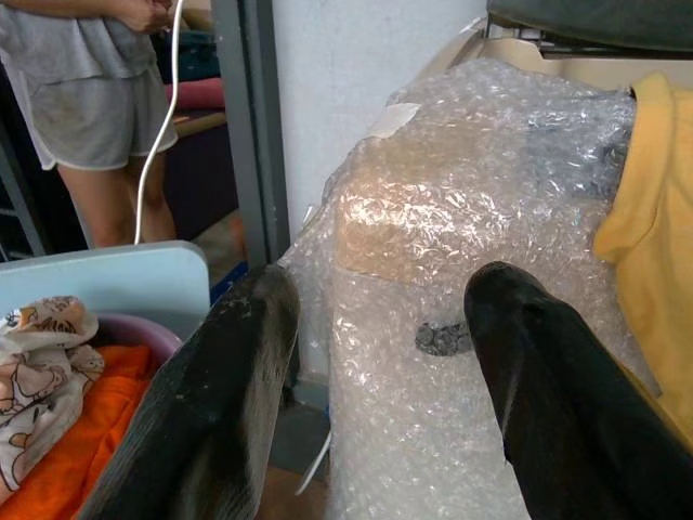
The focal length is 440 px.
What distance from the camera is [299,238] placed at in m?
0.268

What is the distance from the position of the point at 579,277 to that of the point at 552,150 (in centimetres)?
6.1

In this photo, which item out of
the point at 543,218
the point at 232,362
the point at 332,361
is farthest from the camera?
the point at 332,361

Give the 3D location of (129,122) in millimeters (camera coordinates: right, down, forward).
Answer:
(-494, -303, 965)

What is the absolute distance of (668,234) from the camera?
0.562 feet

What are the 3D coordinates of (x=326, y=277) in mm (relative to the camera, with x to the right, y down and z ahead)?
(-14, 12, 263)

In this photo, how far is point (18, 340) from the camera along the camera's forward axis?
37.0 cm

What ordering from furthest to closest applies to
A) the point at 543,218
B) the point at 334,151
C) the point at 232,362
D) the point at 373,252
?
the point at 334,151, the point at 373,252, the point at 543,218, the point at 232,362

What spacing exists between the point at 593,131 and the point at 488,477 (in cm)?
18.8

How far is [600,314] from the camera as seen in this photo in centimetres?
19.6

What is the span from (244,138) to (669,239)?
72.9 cm

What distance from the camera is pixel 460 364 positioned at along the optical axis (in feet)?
0.741

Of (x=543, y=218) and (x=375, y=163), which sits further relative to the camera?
(x=375, y=163)

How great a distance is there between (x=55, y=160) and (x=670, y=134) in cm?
107.5

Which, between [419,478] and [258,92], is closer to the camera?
[419,478]

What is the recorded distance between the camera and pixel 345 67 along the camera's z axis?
0.740 m

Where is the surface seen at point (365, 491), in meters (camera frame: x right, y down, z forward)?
(0.010, 0.154, 0.286)

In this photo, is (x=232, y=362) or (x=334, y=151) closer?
(x=232, y=362)

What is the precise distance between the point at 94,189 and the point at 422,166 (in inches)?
38.52

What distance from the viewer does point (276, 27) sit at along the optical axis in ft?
2.429

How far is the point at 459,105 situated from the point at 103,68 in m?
0.919

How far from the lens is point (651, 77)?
7.85 inches

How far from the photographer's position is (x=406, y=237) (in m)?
0.221
